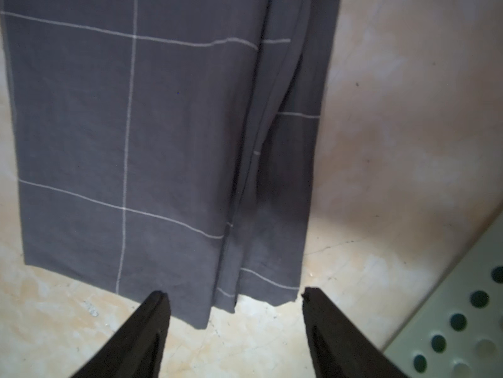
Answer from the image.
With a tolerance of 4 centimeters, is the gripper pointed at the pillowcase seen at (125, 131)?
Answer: nope
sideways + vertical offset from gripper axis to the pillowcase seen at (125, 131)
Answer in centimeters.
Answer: 6.4 left / 5.9 up
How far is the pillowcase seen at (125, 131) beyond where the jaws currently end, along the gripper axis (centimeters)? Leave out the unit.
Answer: 6.5
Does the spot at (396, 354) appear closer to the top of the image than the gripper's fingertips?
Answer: nope
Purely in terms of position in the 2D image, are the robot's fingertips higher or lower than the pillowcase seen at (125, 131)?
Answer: lower
